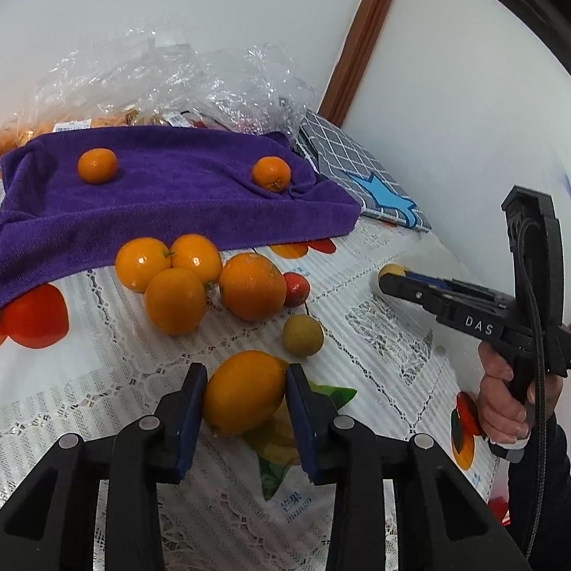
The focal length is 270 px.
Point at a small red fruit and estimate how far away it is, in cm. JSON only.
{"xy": [297, 289], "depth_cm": 17.7}
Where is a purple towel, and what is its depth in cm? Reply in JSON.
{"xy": [161, 206], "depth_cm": 15.9}
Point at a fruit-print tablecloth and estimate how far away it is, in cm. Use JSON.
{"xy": [50, 415], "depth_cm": 9.3}
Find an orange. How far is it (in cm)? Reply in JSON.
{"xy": [243, 400], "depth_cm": 10.1}
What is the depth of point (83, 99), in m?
0.263
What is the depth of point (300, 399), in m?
0.092
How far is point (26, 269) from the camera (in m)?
0.125
